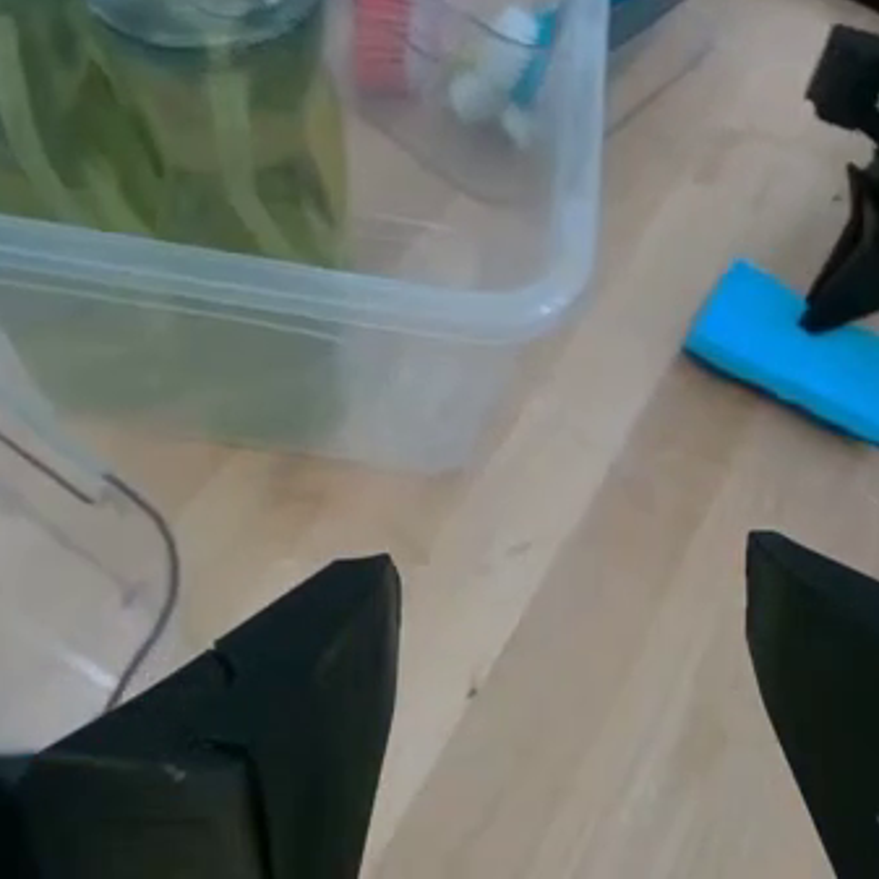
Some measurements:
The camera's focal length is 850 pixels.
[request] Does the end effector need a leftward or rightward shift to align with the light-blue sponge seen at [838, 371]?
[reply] right
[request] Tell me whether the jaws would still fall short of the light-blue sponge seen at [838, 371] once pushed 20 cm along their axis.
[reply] yes
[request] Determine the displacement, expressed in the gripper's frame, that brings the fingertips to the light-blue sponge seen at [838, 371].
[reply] 15.6 cm right, 6.0 cm down and 28.5 cm forward
